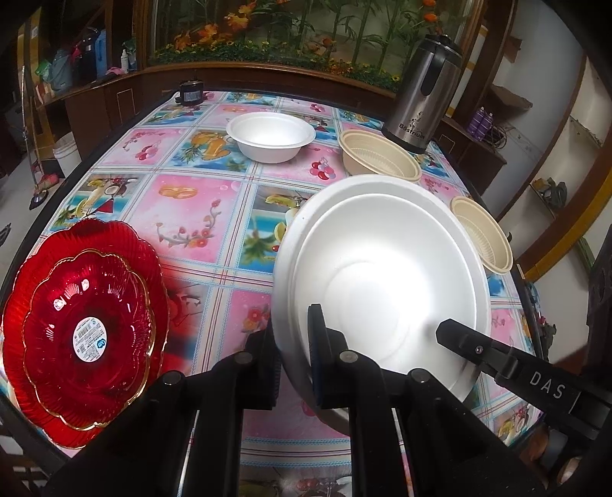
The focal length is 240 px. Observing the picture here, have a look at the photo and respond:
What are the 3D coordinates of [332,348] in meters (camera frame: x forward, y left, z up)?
(0.085, -0.015, -0.038)

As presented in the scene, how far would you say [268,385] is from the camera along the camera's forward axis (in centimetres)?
7.0

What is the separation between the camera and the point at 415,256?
161 mm

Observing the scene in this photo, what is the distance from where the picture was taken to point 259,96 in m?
0.52

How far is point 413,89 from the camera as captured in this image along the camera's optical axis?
38.4cm

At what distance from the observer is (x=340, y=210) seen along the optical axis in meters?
0.14

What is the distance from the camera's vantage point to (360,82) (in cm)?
101.2

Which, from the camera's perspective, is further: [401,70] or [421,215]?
[401,70]

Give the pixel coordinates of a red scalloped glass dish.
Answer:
[84, 337]

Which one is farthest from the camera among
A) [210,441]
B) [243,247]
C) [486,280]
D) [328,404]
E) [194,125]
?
[194,125]

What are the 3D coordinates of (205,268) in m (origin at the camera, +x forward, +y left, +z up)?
(0.216, 0.085, -0.017)

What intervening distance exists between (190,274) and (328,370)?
0.17 m

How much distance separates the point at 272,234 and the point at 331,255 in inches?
4.73

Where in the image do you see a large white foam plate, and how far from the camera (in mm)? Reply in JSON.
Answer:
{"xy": [383, 268], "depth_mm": 164}

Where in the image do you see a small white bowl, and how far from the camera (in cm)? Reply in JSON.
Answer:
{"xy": [271, 136], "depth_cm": 36.0}

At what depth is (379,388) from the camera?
61 millimetres

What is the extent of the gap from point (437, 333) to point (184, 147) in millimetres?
412

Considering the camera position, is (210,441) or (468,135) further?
(468,135)

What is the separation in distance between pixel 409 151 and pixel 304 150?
0.29 metres

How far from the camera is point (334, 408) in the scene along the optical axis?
0.222 ft
